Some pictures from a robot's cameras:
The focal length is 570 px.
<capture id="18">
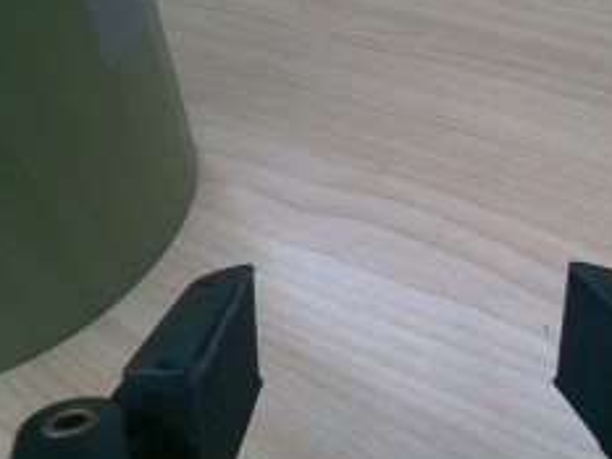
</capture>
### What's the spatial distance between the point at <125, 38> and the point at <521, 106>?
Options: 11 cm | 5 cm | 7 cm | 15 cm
15 cm

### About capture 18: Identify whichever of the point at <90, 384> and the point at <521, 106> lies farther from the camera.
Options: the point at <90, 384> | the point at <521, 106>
the point at <521, 106>

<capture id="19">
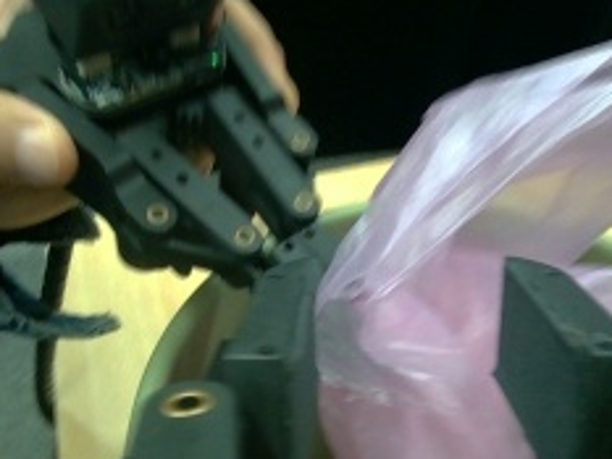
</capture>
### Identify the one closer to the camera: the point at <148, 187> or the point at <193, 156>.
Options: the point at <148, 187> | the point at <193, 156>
the point at <148, 187>

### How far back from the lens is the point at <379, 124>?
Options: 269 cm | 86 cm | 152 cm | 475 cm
152 cm

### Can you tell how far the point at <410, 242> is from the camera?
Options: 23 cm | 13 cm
13 cm

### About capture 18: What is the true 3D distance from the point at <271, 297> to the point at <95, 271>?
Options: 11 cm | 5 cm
5 cm

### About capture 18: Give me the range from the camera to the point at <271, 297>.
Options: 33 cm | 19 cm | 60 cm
19 cm

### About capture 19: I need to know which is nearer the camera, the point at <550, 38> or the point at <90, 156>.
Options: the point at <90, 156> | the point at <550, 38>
the point at <90, 156>

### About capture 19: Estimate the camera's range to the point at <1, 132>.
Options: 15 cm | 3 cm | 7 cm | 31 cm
15 cm

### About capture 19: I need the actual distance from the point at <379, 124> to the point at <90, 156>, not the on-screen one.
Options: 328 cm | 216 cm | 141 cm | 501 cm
141 cm

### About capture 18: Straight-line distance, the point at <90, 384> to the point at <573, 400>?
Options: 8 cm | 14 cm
14 cm

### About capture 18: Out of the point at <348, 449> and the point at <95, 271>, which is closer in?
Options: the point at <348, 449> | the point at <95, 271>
the point at <348, 449>

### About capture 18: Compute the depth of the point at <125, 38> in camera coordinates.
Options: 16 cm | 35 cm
16 cm

